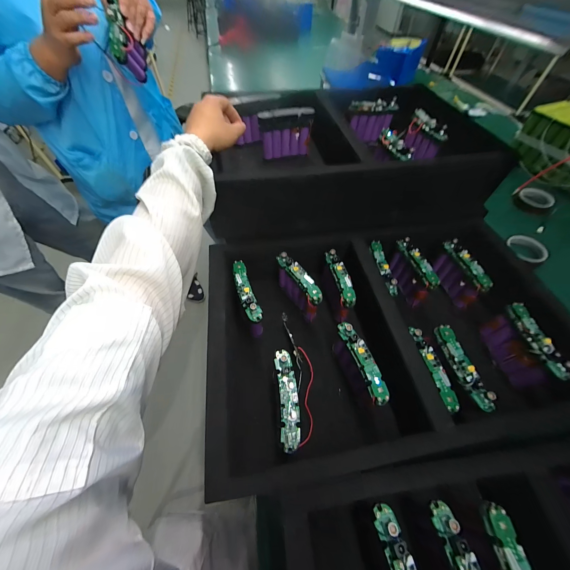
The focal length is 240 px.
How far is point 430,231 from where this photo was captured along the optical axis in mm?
511

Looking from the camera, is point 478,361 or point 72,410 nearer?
point 72,410

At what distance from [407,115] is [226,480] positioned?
799mm

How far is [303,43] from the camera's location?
1.645m

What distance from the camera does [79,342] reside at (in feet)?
0.569

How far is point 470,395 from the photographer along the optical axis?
322 millimetres

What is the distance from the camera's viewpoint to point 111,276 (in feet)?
0.704

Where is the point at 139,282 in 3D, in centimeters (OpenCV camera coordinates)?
(-13.4, -0.2, 22.3)

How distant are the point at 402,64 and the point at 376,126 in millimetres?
790

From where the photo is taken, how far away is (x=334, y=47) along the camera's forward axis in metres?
0.894

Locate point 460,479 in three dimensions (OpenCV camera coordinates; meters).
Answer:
(0.212, 0.234, 0.291)

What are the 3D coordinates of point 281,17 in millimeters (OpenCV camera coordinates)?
(-25, -1786, 1613)

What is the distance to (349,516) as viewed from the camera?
319 mm

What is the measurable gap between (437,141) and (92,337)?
0.654 m

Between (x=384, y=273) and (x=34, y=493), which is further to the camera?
(x=384, y=273)

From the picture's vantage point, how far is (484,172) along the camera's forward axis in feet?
1.389

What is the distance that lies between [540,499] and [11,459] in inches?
17.16

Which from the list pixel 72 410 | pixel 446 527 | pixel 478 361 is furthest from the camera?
pixel 478 361

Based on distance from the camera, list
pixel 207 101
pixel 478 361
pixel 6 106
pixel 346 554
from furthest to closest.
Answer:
pixel 6 106 → pixel 478 361 → pixel 207 101 → pixel 346 554

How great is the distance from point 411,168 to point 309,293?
0.274m

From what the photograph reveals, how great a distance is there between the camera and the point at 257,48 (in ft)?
5.287

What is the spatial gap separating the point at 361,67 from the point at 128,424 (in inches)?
49.46
